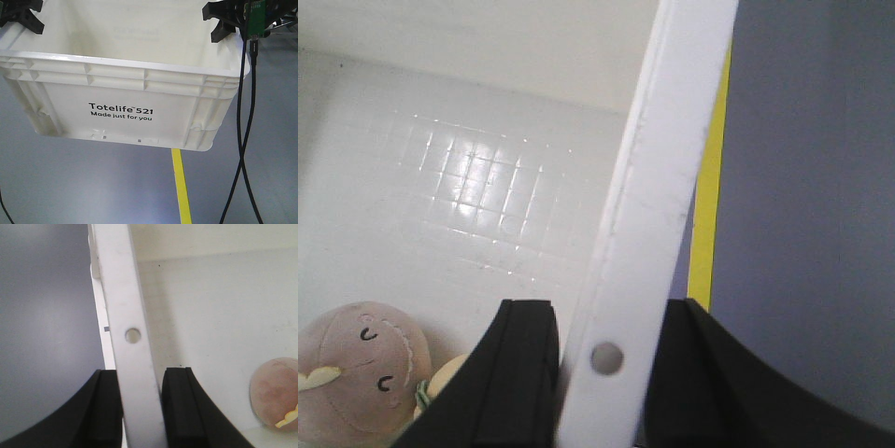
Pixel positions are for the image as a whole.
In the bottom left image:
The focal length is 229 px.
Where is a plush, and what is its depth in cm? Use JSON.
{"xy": [274, 392], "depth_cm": 25.5}
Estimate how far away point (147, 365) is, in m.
0.088
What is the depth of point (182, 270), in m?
0.346
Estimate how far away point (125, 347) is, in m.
0.089
